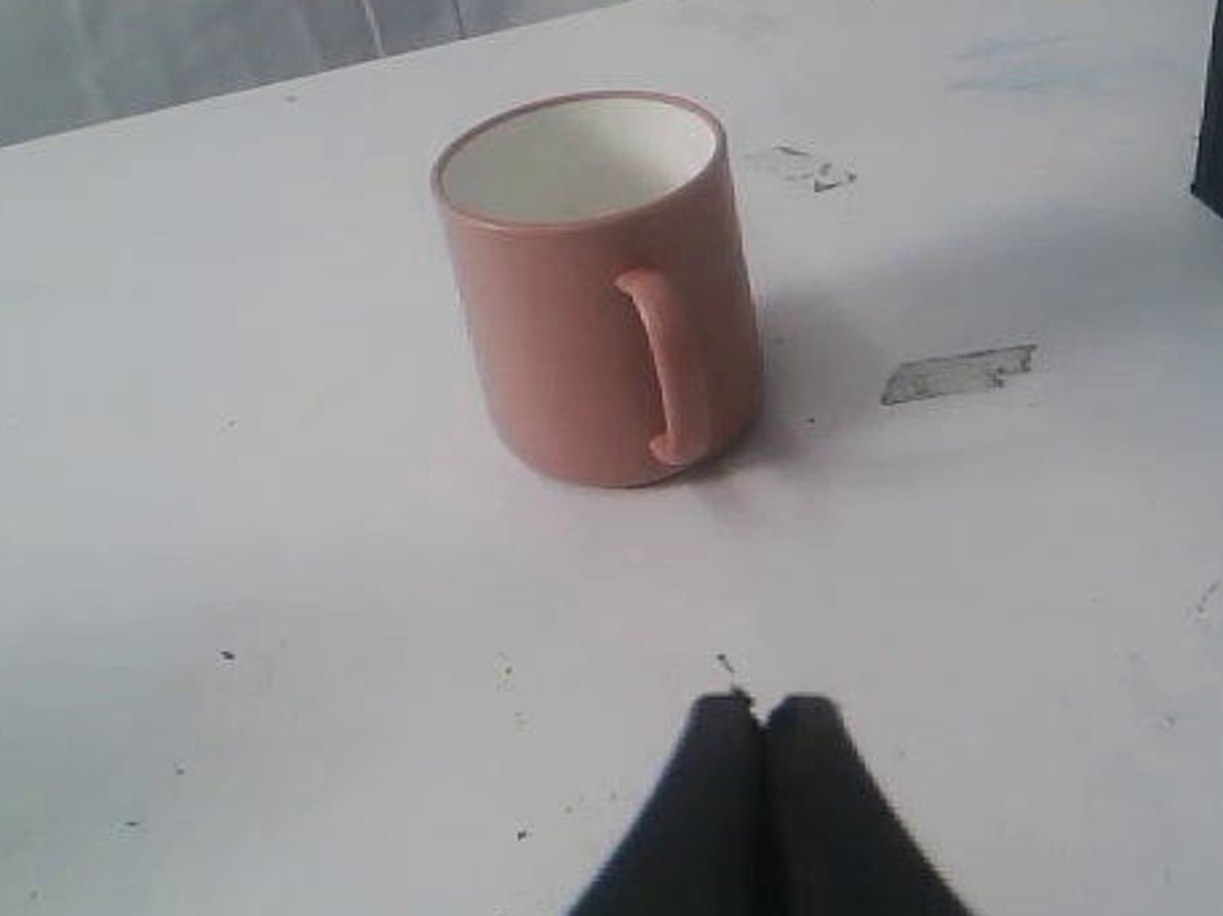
Operator: I'm curious how wide the mug is. [cm]
Robot: 8.0 cm.
Operator: Measure the mug for me, longest side. [cm]
Robot: 11.8 cm.
